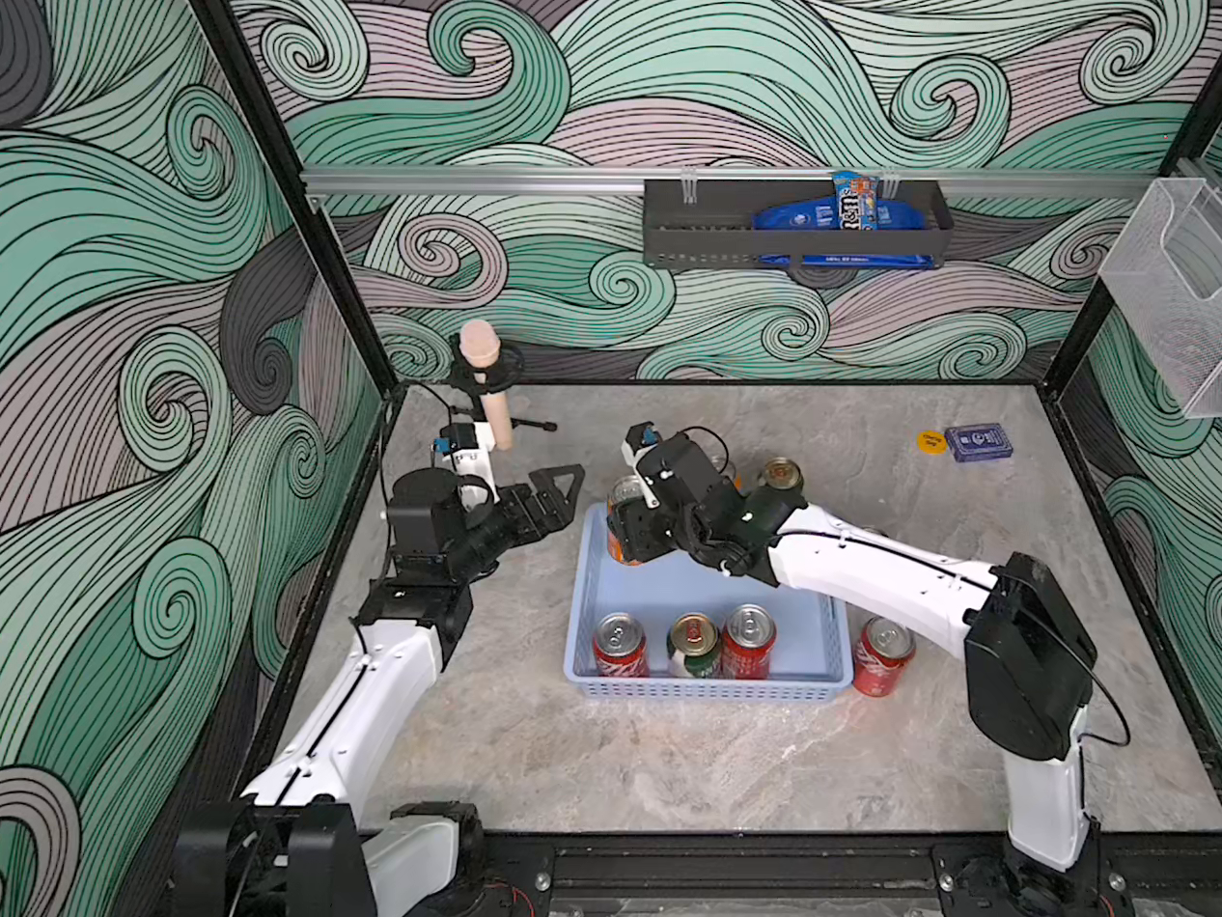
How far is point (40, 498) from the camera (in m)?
0.608
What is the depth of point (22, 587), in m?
0.589
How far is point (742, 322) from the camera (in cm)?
119.3
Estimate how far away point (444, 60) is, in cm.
87.2
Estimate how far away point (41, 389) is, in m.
0.606
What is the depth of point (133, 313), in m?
0.706
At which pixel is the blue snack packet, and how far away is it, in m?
(855, 202), 0.919 m
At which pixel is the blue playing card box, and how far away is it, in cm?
(985, 440), 113.3 cm
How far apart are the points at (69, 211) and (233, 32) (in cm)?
33.3
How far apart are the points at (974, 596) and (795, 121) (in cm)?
68.4
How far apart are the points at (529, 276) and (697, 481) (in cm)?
61.5
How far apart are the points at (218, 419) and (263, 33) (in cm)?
46.8
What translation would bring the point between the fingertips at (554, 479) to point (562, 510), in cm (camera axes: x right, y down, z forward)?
2.6, 2.7, -9.3
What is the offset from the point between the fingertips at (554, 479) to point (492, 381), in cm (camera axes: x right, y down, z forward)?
-10.1, -12.3, 9.8
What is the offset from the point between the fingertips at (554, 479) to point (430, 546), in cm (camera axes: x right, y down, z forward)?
-7.2, 4.9, -20.3
